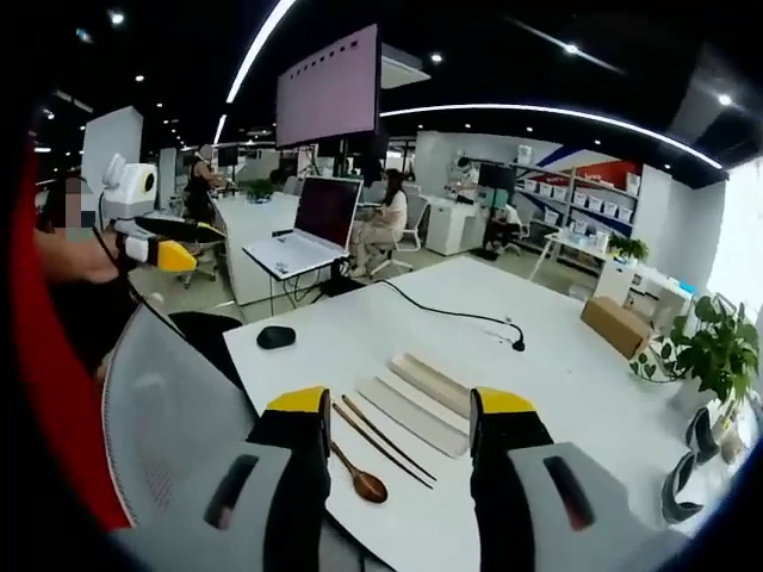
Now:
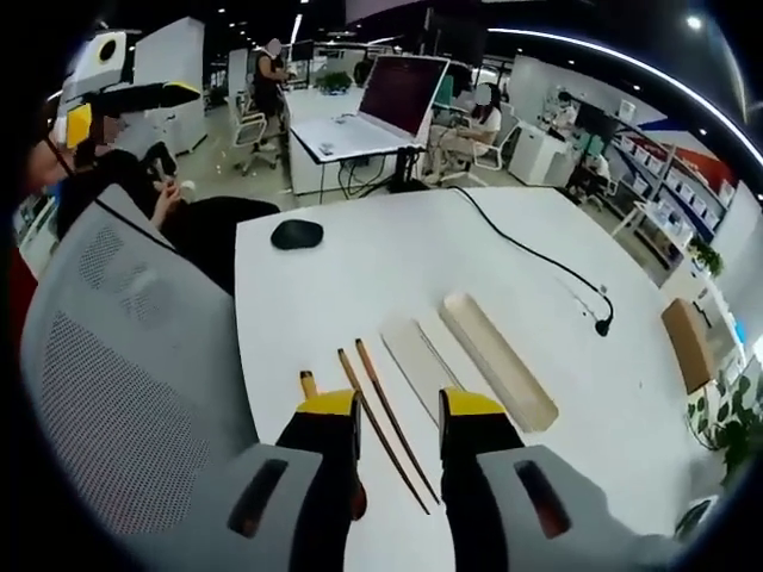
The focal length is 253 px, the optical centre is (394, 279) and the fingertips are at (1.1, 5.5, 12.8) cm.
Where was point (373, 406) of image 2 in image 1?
[369, 433]
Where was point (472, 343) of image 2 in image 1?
[422, 383]
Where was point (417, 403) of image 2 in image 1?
[400, 427]
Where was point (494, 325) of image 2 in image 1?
[432, 368]
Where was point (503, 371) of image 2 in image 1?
[454, 396]
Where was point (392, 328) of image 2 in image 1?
[363, 384]
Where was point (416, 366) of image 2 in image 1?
[388, 404]
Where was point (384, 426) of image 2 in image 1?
[381, 443]
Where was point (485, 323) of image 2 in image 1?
[426, 368]
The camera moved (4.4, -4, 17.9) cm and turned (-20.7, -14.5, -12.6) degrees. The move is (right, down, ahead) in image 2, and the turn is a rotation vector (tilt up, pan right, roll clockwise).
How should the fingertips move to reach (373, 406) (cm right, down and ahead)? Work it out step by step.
In image 1: (369, 433)
Lens distortion: too large to triangulate
Depth by eye ~ 27.1 cm
Right of the camera ~ -2.5 cm
Down from the camera ~ 15.1 cm
From the fingertips = (right, down, depth) - fingertips = (-2.5, 15.1, 27.1) - (1.1, 5.5, 12.8) = (-3.6, 9.6, 14.3) cm
Between the fingers? no
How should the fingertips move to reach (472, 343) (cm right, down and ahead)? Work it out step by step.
In image 1: (422, 383)
Lens distortion: too large to triangulate
Depth by eye ~ 34.0 cm
Right of the camera ~ 11.1 cm
Down from the camera ~ 9.2 cm
From the fingertips = (right, down, depth) - fingertips = (11.1, 9.2, 34.0) - (1.1, 5.5, 12.8) = (10.0, 3.7, 21.2) cm
Between the fingers? no
